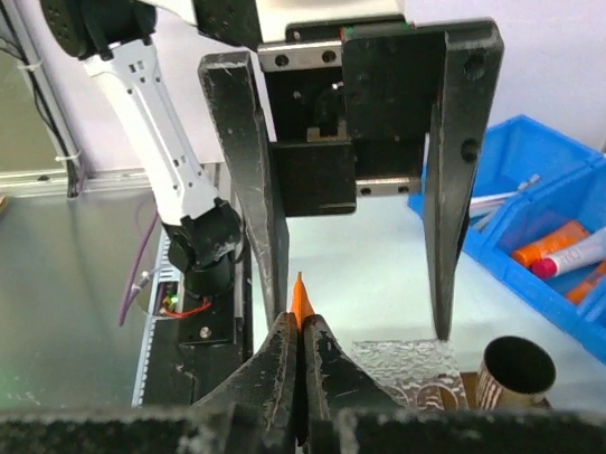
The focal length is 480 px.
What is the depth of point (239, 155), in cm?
20.1
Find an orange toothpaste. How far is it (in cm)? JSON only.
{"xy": [570, 234], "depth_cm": 71.8}
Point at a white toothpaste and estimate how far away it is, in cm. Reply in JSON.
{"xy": [600, 246], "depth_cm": 68.9}
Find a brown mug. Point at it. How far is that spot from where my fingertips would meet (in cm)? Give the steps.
Where the fingertips would meet: pixel (301, 320), depth ≈ 14.9 cm
Brown mug: pixel (518, 369), depth ≈ 48.8 cm
Forward = object depth − fingertip depth = 48.8 − 14.9 = 33.9 cm
Right of the fingertips ≈ 22.0 cm
Down from the fingertips ≈ 9.0 cm
Total distance = √(forward² + right² + down²) = √(33.9² + 22.0² + 9.0²) = 41.4 cm
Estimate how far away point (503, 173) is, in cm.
84.2
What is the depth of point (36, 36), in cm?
70.4
